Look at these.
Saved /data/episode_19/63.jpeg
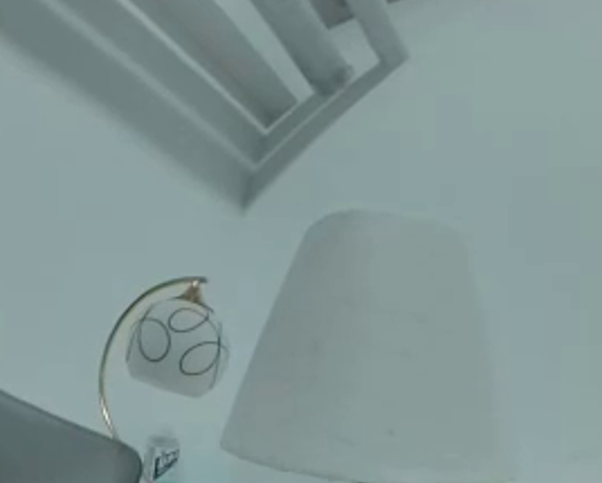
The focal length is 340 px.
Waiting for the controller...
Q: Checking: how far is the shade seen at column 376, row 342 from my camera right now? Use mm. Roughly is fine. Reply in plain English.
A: The camera is 155 millimeters from the shade seen at column 376, row 342.
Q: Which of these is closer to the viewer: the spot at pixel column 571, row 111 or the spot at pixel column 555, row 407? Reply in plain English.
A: the spot at pixel column 555, row 407
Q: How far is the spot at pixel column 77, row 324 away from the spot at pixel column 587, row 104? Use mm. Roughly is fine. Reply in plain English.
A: ~1101 millimeters
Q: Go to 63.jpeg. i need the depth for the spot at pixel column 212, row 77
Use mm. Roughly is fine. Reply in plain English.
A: Depth: 1096 millimeters.
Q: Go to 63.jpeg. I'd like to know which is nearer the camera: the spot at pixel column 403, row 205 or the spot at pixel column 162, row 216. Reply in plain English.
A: The spot at pixel column 403, row 205 is the nearer one.
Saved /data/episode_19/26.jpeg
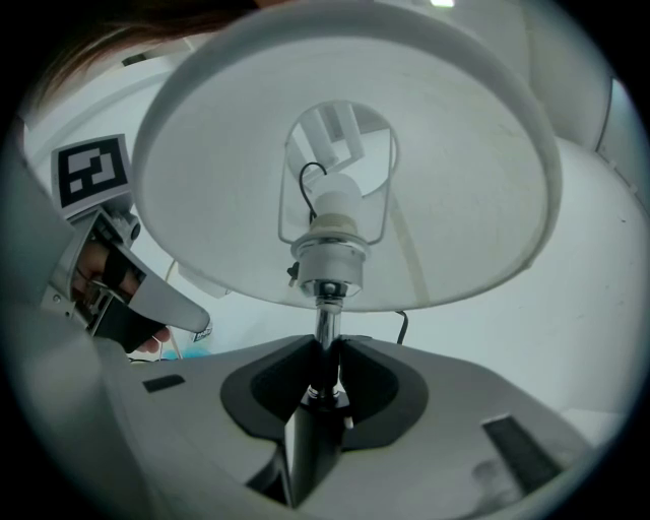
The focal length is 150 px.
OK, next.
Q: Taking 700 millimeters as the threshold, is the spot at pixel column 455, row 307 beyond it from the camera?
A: no
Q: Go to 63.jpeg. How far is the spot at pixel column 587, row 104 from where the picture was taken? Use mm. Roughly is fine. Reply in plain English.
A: Around 555 millimeters.
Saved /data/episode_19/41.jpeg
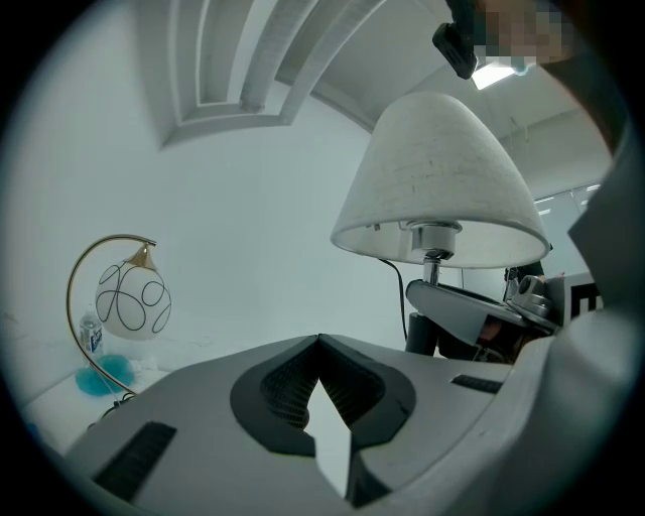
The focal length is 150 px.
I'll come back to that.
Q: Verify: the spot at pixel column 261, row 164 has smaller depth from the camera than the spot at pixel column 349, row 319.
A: yes
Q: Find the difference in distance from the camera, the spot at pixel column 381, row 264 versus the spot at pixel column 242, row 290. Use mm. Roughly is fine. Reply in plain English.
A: Roughly 370 millimeters farther from the camera.
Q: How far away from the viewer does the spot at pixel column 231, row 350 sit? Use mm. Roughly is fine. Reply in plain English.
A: Around 427 millimeters.
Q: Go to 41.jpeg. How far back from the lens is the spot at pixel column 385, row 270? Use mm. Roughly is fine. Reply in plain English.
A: Close to 858 millimeters.
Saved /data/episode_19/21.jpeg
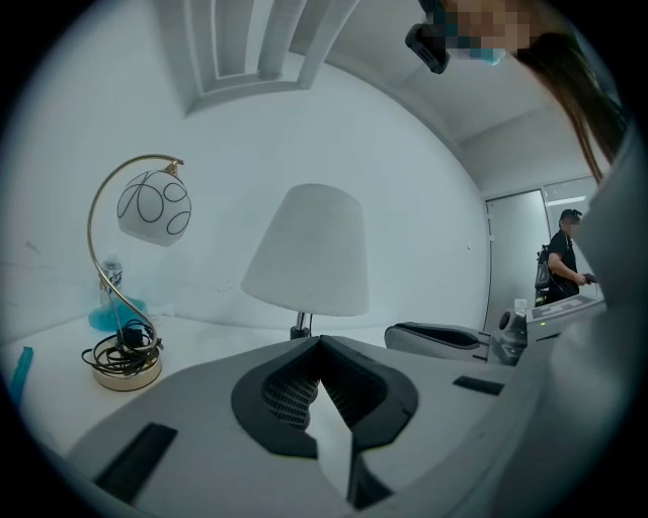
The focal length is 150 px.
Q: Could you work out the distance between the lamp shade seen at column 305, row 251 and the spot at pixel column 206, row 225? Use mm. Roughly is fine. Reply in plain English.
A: Roughly 466 millimeters.
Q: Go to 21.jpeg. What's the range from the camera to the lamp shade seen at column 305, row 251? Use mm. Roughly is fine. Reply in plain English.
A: I'd estimate 170 millimeters.
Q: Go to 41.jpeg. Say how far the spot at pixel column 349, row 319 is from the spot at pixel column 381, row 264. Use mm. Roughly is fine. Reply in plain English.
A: Approximately 372 millimeters.
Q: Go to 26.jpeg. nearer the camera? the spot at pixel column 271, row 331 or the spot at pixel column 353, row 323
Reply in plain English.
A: The spot at pixel column 353, row 323.
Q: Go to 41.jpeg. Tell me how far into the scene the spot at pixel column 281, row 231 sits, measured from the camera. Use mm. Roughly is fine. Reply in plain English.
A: The spot at pixel column 281, row 231 sits about 580 millimeters away.
